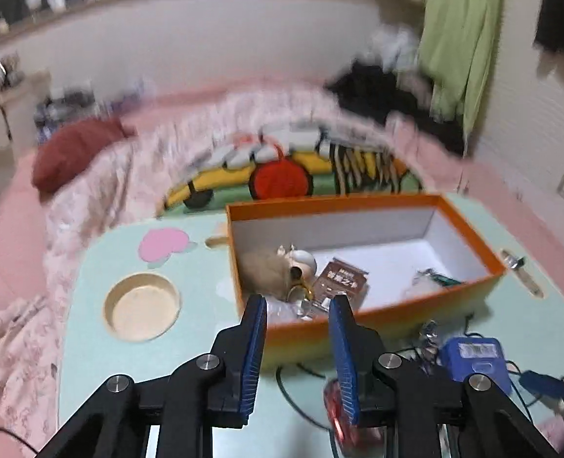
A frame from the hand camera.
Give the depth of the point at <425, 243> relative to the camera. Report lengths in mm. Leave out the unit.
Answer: 335
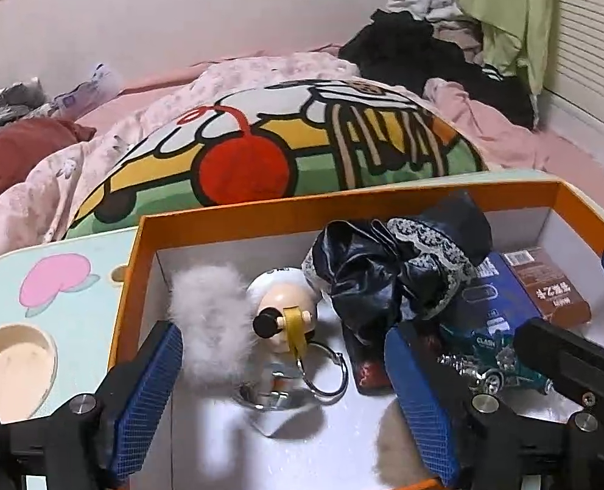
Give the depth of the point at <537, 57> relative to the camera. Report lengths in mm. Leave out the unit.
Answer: 805
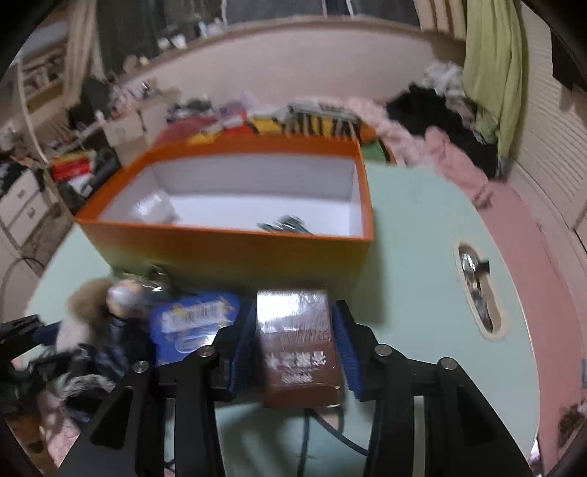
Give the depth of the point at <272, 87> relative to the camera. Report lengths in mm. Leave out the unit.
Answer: 1143
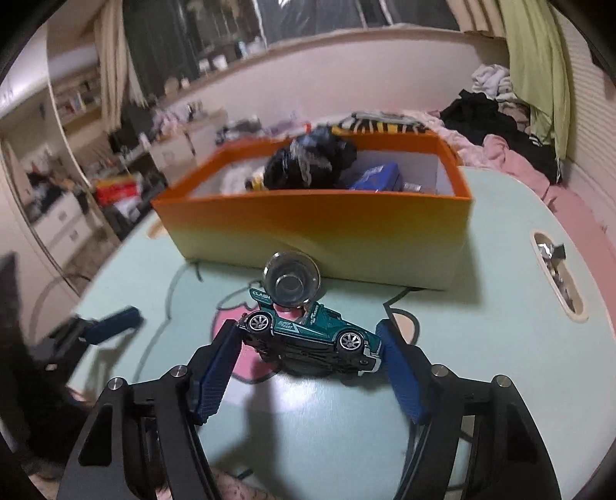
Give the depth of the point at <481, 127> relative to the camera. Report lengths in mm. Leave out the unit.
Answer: 720
